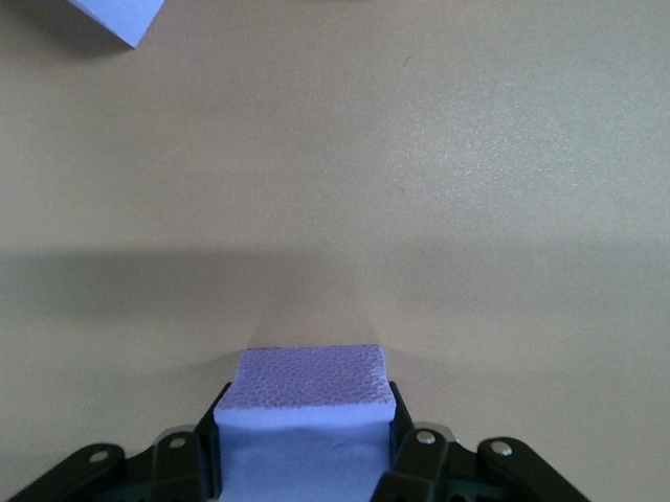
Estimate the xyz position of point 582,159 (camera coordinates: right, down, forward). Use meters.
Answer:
(0.108, -0.041, 0.176)

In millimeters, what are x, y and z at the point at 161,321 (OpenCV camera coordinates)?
(-79, 31, 181)

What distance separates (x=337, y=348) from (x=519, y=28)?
0.157 m

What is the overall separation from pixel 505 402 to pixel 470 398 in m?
0.016

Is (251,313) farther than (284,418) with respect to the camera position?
Yes

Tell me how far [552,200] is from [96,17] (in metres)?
0.194

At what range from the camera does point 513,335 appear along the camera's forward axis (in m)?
0.183

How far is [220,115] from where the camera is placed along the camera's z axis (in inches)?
6.80

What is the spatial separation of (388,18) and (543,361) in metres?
0.167

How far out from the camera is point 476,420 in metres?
0.187

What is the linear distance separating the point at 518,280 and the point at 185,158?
0.512 feet

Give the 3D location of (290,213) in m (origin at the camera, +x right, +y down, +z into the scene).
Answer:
(-0.020, -0.017, 0.176)

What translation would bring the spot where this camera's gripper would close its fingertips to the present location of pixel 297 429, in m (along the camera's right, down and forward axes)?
(-0.001, -0.006, -0.040)

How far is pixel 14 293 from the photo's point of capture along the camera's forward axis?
0.588 feet

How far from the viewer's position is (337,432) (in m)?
0.124

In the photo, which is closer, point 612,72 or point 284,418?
point 284,418

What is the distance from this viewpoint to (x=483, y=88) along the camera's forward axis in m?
0.173

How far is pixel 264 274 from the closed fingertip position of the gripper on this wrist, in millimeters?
56

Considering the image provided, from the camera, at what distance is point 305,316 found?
18.0 cm

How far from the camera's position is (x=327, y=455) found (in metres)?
0.124

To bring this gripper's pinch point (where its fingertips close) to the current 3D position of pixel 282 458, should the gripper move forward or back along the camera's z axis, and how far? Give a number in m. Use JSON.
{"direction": "back", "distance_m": 0.040}

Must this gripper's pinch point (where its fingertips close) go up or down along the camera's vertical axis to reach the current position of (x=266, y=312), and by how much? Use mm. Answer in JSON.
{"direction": "up", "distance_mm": 33}

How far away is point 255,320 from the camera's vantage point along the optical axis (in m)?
0.180

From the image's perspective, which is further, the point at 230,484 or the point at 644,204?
the point at 644,204

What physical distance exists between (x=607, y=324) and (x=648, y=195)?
61 millimetres
